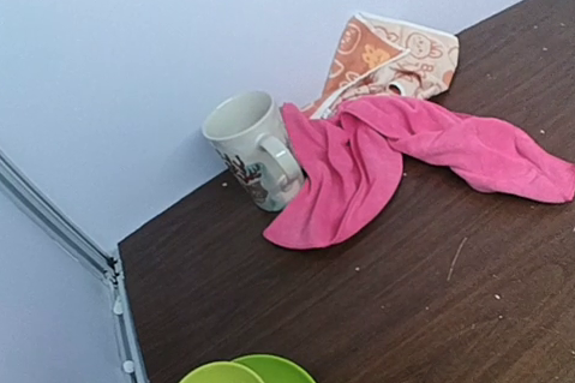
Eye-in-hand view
How far away does the pale mug sit from the point where this was shot, in metres? Just the number.
0.437
How far away does the hot pink towel sit from the point where this was shot, in metres? Just the number.
0.526
What is the length of the pale mug at its widest or tallest, whichever is longer, in metres? Just the number.
0.148
